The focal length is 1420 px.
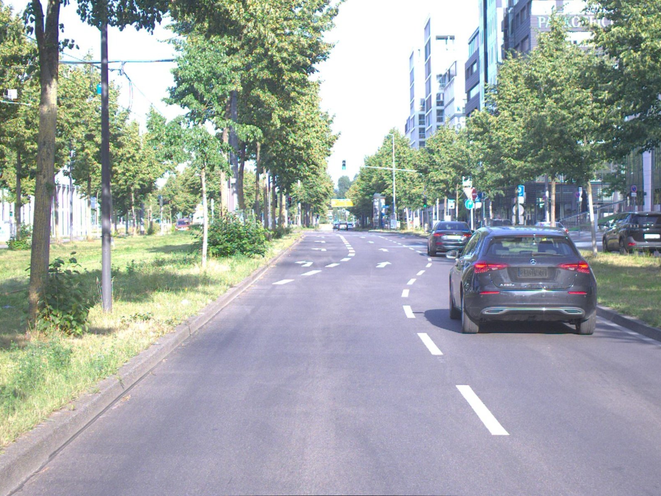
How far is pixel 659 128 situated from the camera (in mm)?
33574

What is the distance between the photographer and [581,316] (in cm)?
1801

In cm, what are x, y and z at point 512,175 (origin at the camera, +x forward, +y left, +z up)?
(6631, -852, 338)

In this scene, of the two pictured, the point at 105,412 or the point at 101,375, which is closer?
the point at 105,412

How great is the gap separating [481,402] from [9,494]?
5.33 meters

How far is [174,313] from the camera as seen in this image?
64.2ft

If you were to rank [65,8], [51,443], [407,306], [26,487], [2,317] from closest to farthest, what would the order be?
[26,487]
[51,443]
[65,8]
[2,317]
[407,306]

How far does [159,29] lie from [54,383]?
7274 millimetres

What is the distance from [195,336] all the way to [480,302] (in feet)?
12.5

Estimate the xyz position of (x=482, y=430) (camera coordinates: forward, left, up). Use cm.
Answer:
(1047, -112, -134)

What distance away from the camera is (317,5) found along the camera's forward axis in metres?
44.0

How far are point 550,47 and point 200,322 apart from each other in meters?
38.5

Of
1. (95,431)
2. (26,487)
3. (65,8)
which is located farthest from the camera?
(65,8)

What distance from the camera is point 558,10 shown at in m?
55.1

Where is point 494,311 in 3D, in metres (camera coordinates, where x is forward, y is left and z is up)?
(17.80, -2.07, -0.78)

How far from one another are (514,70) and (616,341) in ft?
157

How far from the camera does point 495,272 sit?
1798 cm

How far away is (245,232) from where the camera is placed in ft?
148

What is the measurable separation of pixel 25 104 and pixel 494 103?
21.6 m

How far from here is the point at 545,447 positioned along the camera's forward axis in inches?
385

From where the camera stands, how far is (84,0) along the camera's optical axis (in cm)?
1655

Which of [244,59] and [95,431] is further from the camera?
[244,59]

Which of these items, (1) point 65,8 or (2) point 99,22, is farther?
(2) point 99,22
